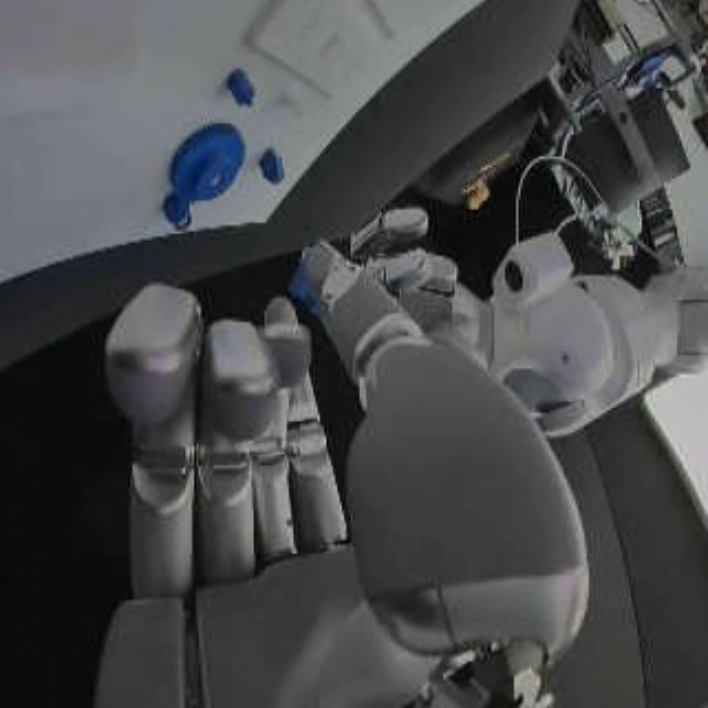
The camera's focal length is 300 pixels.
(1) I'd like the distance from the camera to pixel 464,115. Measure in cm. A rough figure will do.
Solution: Maybe 46 cm.
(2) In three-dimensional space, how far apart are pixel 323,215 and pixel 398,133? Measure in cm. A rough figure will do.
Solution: Around 18 cm.
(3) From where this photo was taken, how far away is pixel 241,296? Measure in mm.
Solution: Estimated at 756 mm.
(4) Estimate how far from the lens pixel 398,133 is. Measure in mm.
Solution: Its depth is about 389 mm.
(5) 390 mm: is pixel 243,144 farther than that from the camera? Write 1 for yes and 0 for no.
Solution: 0
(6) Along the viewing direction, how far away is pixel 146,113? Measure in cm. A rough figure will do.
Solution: It's 12 cm away.
